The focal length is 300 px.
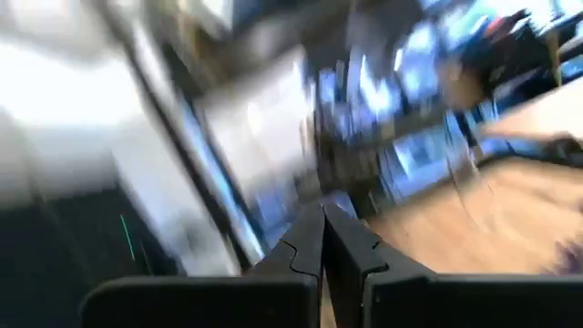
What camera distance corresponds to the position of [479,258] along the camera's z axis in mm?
468

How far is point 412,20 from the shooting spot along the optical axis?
237.7cm

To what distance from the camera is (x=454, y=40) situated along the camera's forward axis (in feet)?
7.716

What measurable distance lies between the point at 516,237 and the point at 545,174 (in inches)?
9.09

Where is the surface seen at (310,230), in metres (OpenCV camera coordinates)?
(0.004, 0.017, 0.080)

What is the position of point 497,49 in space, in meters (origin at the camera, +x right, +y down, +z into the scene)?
(1.604, -0.927, 2.335)

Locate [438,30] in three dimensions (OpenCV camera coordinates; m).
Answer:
(1.142, -1.087, 2.357)

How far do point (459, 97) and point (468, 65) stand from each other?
27.3cm

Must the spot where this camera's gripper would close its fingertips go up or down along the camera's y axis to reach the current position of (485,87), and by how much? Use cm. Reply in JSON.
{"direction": "up", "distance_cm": 64.7}

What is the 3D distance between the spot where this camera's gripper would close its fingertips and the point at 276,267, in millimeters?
49

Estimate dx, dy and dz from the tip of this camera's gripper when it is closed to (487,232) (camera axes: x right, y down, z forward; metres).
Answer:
(0.328, 0.099, 0.410)

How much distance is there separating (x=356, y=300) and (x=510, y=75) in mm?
2921

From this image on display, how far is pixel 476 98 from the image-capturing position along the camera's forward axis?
2.336 metres

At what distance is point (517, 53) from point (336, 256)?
2993 mm

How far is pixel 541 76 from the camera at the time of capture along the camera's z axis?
2.326 m

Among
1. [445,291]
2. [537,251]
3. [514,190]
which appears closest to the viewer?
[445,291]

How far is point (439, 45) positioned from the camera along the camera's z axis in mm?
2356

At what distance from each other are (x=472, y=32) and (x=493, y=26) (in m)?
0.167

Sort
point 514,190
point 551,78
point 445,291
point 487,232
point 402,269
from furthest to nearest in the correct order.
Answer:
point 551,78 → point 514,190 → point 487,232 → point 402,269 → point 445,291

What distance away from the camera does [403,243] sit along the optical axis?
0.668 m

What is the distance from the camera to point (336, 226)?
0.084 meters

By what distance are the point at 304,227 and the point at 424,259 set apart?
1.814 ft

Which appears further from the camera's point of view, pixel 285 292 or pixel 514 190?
pixel 514 190

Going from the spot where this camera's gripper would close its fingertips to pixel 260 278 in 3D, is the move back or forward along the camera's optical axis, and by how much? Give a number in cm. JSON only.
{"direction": "back", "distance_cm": 7.2}

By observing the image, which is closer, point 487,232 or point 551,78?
point 487,232

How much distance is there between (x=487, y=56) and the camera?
2.337 m

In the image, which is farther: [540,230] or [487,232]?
[487,232]
